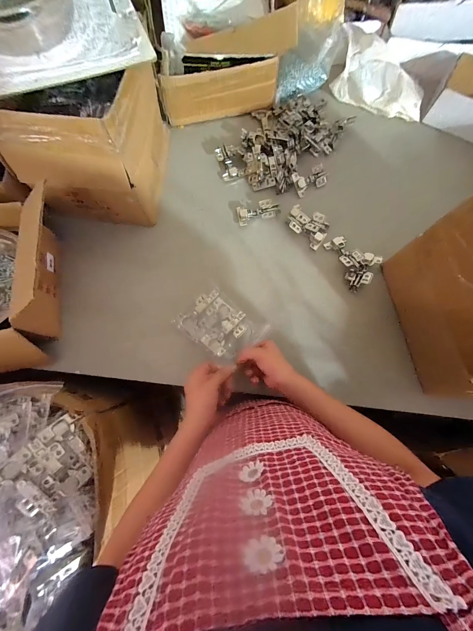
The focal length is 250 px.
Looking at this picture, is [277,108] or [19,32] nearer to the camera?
[19,32]

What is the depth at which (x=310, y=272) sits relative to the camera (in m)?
0.59

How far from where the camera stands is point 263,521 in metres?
0.20

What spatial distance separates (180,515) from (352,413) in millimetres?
293

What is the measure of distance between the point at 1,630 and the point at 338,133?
1187 mm

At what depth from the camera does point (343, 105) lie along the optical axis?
28.92 inches

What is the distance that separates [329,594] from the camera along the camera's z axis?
0.15m

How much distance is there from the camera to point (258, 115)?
710 millimetres

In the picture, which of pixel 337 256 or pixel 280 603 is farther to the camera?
pixel 337 256

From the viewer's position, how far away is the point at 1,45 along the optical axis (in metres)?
0.40

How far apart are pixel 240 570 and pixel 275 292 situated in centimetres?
46.7

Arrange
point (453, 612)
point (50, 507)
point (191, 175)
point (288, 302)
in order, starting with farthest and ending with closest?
point (191, 175) → point (288, 302) → point (50, 507) → point (453, 612)

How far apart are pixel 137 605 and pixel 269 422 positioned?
0.22 metres

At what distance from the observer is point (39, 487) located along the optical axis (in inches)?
15.11

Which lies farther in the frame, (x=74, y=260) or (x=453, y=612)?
(x=74, y=260)

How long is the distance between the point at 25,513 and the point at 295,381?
46.7 cm

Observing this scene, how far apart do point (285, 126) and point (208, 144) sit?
215mm

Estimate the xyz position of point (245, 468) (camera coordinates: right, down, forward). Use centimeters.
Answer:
(1.0, 16.3, 26.2)

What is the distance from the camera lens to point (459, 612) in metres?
0.14

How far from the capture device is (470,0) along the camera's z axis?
646 mm

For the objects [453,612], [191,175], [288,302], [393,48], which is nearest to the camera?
[453,612]

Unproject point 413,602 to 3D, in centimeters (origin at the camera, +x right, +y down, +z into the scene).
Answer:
(10.3, 16.8, 14.5)

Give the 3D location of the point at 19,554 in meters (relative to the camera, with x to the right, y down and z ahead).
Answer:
(-0.311, 0.342, 0.354)
